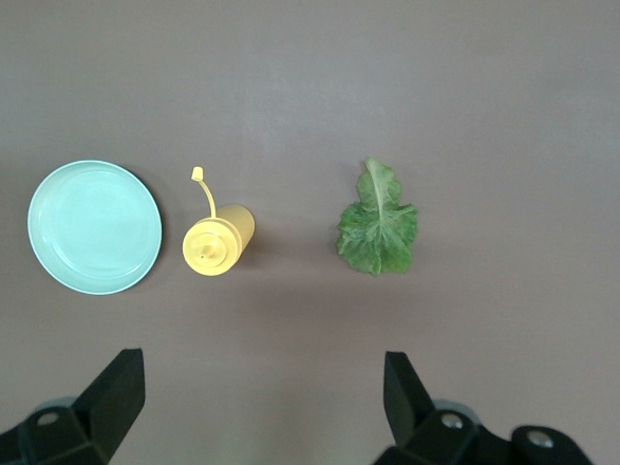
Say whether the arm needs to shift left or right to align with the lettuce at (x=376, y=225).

right

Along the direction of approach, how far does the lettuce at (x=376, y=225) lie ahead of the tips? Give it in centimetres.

42.5

